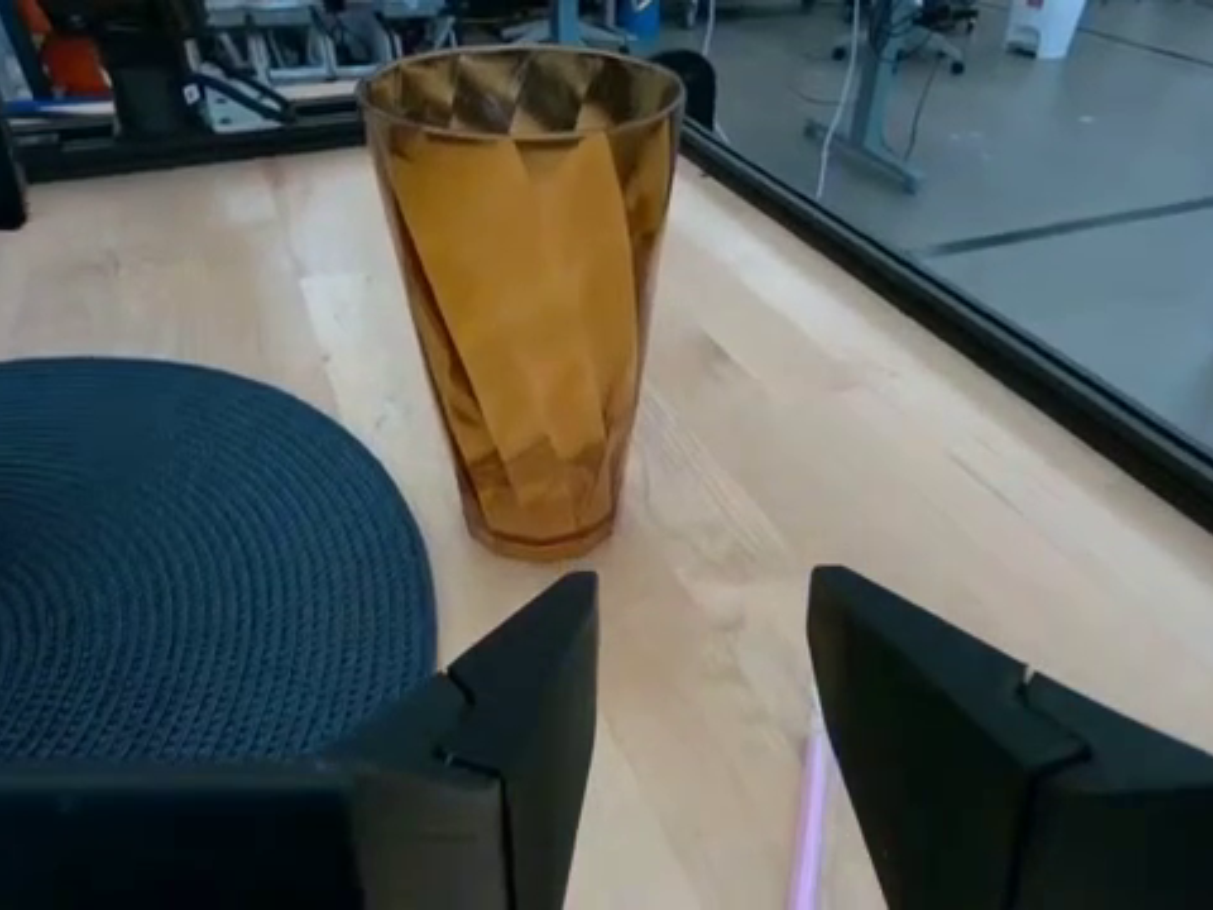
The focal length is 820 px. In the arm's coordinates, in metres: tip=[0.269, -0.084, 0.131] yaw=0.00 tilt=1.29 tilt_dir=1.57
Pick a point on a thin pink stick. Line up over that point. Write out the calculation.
Thin pink stick: at (809, 810)
Spot straight below the gripper: below the image
Offset right in the image: about 0.042 m
Offset up in the image: about 0.047 m
Image right, in the arm's axes = (cos(yaw), sin(yaw)) = (cos(0.00), sin(0.00)) = (1.000, 0.000)
Image up, in the arm's axes = (-sin(yaw), cos(yaw)) = (0.000, 1.000)
Move = offset right * image right + offset up * image up = 0.042 * (1.000, 0.000) + 0.047 * (0.000, 1.000) = (0.042, 0.047) m
Target = tip + move = (0.269, -0.084) + (0.042, 0.047) = (0.311, -0.037) m
Length of the move = sqrt(0.042^2 + 0.047^2) = 0.063 m
Already lined up (within 0.02 m)? 0.063 >= 0.02, so no
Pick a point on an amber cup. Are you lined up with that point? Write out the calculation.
Amber cup: at (524, 281)
Spot straight below the gripper: below the image
Offset right in the image: about -0.037 m
Offset up in the image: about 0.129 m
Image right, in the arm's axes = (cos(yaw), sin(yaw)) = (cos(0.00), sin(0.00)) = (1.000, 0.000)
Image up, in the arm's axes = (-sin(yaw), cos(yaw)) = (0.000, 1.000)
Move = offset right * image right + offset up * image up = -0.037 * (1.000, 0.000) + 0.129 * (0.000, 1.000) = (-0.037, 0.129) m
Target = tip + move = (0.269, -0.084) + (-0.037, 0.129) = (0.232, 0.045) m
Length of the move = sqrt((-0.037)^2 + 0.129^2) = 0.134 m
Lined up (within 0.02 m)? 0.134 >= 0.02, so no
